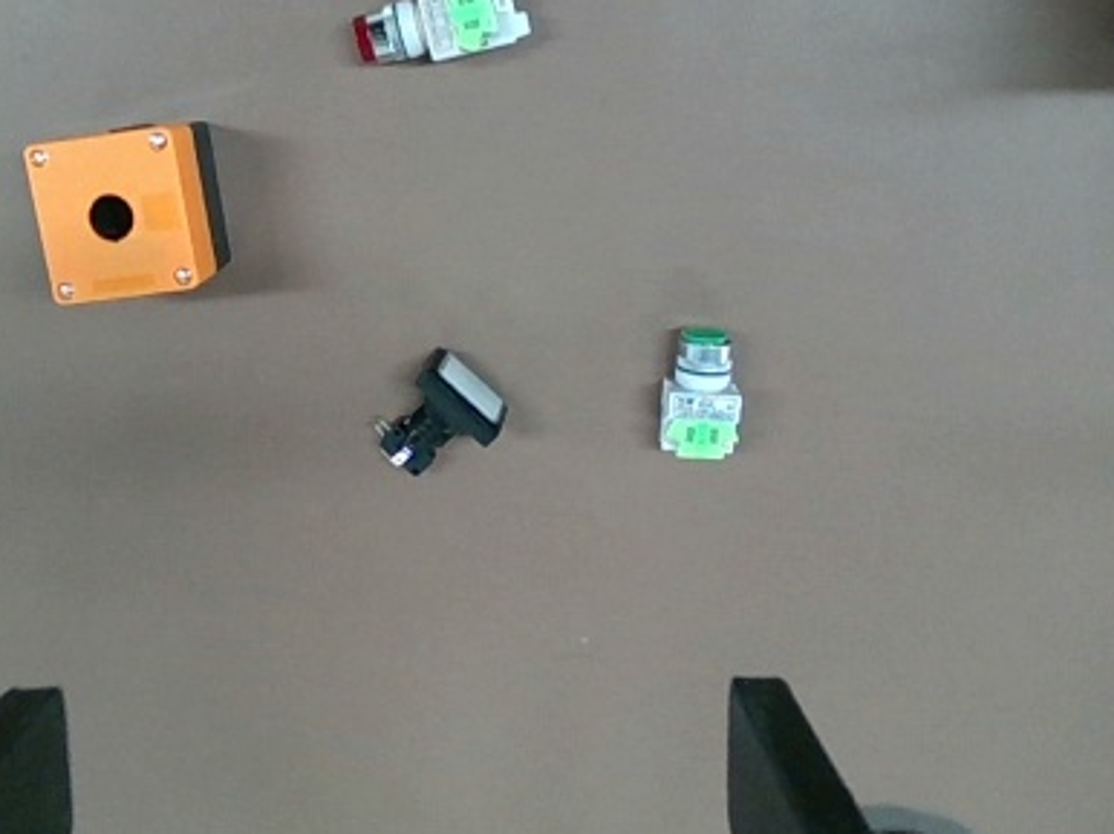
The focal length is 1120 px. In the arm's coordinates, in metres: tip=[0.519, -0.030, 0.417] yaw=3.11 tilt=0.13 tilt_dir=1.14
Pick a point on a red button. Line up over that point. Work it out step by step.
Red button: pixel (440, 21)
Going straight down, the gripper lands at: (498, 229)
Offset right in the image ≈ -0.025 m
Offset up in the image ≈ 0.105 m
Image right, in the arm's axes = (cos(yaw), sin(yaw)) = (cos(3.11), sin(3.11)) = (-1.000, 0.032)
Image up, in the arm's axes = (-sin(yaw), cos(yaw)) = (-0.032, -1.000)
Move = offset right * image right + offset up * image up = -0.025 * (-1.000, 0.032) + 0.105 * (-0.032, -1.000) = (0.022, -0.106) m
New position = tip + move = (0.519, -0.030) + (0.022, -0.106) = (0.541, -0.136) m
Distance to move = sqrt(0.022^2 + (-0.106)^2) = 0.108 m
Already lined up (within 0.02 m)? 0.108 >= 0.02, so no
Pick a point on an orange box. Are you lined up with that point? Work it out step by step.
Orange box: pixel (128, 212)
Going straight down, the gripper lands at: (498, 229)
Offset right in the image ≈ -0.174 m
Offset up in the image ≈ 0.020 m
Image right, in the arm's axes = (cos(yaw), sin(yaw)) = (cos(3.11), sin(3.11)) = (-1.000, 0.032)
Image up, in the arm's axes = (-sin(yaw), cos(yaw)) = (-0.032, -1.000)
Move = offset right * image right + offset up * image up = -0.174 * (-1.000, 0.032) + 0.020 * (-0.032, -1.000) = (0.173, -0.026) m
New position = tip + move = (0.519, -0.030) + (0.173, -0.026) = (0.692, -0.056) m
Distance to move = sqrt(0.173^2 + (-0.026)^2) = 0.175 m
Lined up (within 0.02 m)? 0.175 >= 0.02, so no
